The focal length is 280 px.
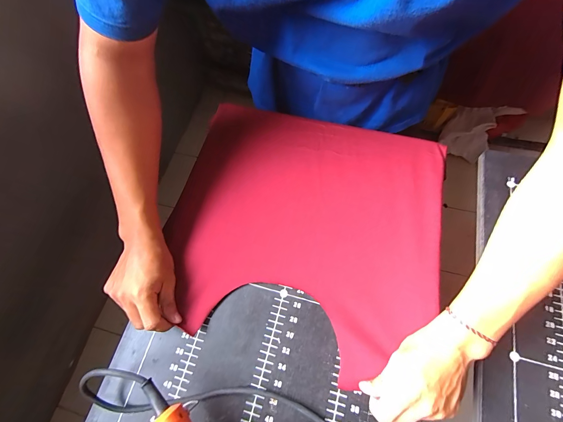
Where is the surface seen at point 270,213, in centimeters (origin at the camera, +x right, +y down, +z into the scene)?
(-1.8, 0.5, 44.9)

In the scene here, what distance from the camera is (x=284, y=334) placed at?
379 millimetres

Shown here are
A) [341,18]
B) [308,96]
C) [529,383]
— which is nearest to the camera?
[341,18]

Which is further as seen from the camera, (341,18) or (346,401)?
(346,401)

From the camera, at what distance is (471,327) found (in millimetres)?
297

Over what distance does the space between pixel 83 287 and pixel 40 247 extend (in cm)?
31.8

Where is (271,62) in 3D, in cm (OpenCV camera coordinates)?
(-1.8, -25.4, 47.8)

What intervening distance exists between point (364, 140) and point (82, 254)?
135.1 centimetres

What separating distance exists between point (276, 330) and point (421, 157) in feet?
1.19

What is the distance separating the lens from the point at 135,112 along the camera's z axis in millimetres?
353

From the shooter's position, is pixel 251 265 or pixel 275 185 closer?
pixel 251 265

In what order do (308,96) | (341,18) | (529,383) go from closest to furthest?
1. (341,18)
2. (529,383)
3. (308,96)

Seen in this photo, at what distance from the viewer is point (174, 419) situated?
28.7 cm

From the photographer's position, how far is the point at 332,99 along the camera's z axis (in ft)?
1.50

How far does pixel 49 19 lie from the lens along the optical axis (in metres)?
0.71

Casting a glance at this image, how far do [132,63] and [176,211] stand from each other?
0.699 feet

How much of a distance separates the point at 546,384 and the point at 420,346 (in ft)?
0.57

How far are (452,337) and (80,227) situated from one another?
143.6 centimetres

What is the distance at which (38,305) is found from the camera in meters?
1.10

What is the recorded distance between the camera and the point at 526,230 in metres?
0.27

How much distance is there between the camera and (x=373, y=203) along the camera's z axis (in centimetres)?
44.4

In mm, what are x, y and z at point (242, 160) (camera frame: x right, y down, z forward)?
(-65, -85, 473)

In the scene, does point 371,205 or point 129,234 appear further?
point 371,205
